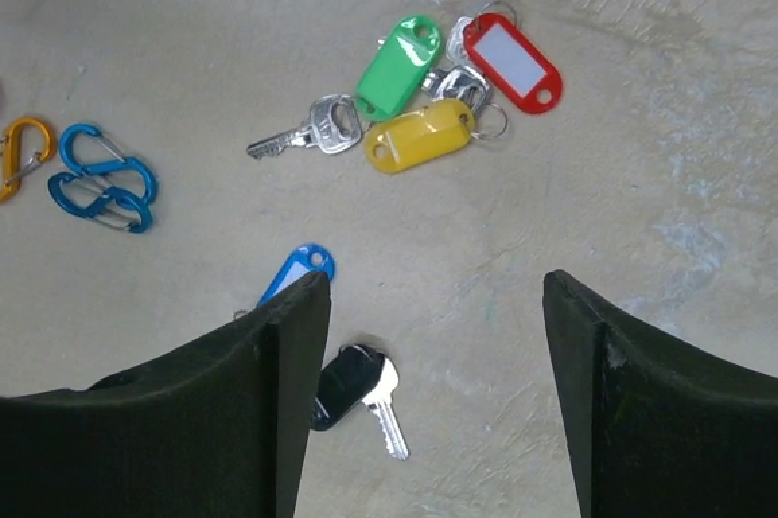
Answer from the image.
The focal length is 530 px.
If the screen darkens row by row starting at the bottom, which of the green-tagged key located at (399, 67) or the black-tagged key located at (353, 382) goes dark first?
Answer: The black-tagged key.
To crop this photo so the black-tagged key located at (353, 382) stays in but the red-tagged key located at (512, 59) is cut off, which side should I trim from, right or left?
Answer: Right.
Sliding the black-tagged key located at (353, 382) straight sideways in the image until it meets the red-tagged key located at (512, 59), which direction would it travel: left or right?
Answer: Right.
